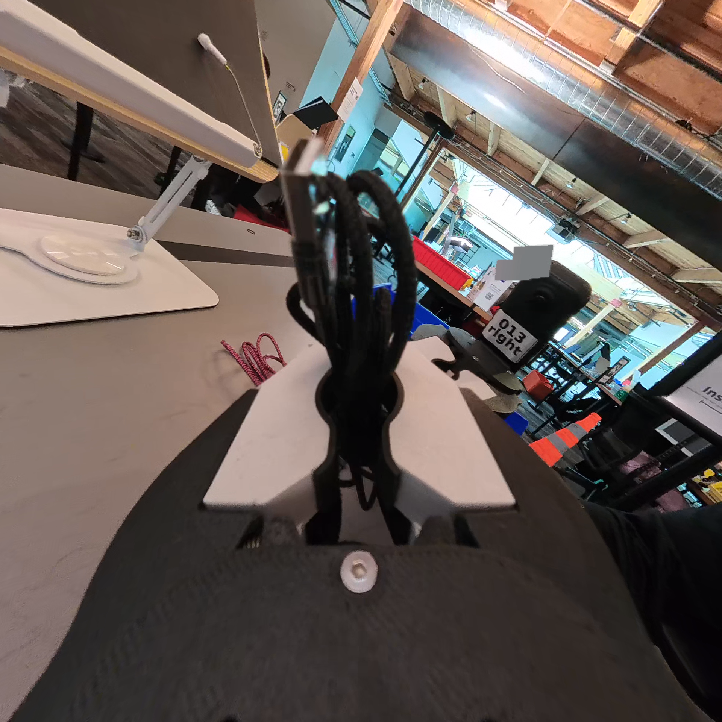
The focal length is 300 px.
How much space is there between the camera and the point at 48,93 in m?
2.824

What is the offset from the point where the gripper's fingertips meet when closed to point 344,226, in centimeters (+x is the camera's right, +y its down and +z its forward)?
(-0.4, -1.6, -8.0)

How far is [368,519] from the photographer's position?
0.257 meters

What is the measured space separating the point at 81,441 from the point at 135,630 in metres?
0.197

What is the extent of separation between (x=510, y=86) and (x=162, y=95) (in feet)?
15.444

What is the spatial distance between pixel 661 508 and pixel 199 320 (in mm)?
2877

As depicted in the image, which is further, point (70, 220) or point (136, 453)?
point (70, 220)

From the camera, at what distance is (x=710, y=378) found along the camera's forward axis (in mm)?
485

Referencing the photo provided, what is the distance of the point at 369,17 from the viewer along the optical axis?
4460 mm

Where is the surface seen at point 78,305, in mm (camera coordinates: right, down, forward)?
(-239, -47, 256)

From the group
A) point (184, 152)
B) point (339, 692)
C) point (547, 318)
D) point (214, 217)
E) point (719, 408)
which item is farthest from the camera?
point (184, 152)

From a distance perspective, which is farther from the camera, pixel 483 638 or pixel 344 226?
pixel 344 226

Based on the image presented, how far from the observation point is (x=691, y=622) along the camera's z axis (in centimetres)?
29.0

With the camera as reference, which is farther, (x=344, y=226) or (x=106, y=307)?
(x=106, y=307)

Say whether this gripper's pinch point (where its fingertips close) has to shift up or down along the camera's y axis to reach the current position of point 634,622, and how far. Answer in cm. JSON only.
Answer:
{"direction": "down", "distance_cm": 5.6}

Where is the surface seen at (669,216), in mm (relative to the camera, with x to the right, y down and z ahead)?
(3366, -1580, 3301)

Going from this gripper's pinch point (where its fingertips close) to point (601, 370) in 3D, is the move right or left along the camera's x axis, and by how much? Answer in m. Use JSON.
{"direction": "right", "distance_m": 3.202}

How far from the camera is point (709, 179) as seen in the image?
2744mm

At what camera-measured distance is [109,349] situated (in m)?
0.244

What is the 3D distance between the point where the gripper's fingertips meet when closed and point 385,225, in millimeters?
80

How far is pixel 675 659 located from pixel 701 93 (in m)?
4.663

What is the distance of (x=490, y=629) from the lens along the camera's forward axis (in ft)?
0.141

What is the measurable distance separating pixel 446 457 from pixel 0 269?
0.363 m

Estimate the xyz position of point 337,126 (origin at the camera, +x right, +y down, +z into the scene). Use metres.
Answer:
(-0.309, -3.078, 3.983)

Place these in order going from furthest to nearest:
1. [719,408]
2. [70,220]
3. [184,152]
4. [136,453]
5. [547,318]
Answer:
[184,152] > [719,408] > [70,220] > [547,318] > [136,453]

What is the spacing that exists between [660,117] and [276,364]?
438.3 cm

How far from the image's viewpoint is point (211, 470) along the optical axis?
0.070 metres
